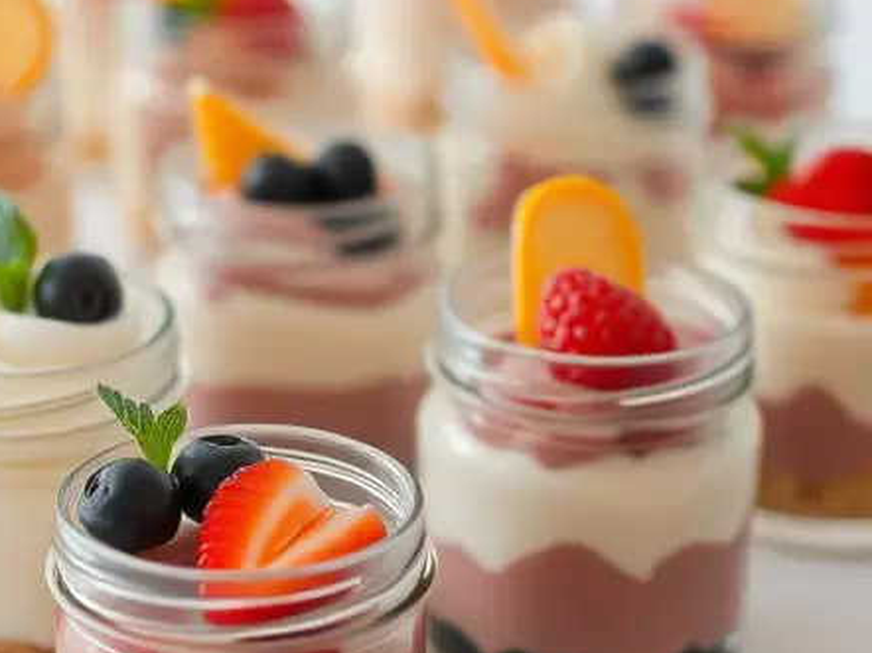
Who's farther from the camera here, the orange slice at pixel <569, 243> or the point at <298, 565>?
orange slice at pixel <569, 243>
Would you say the point at <340, 393> or the point at <180, 543> is farther from the camera?
point at <340, 393>
Estimate how far the point at <798, 219> lies from the point at <180, 543> in the physical scene. (Unit: cm) Just the number.
18.4
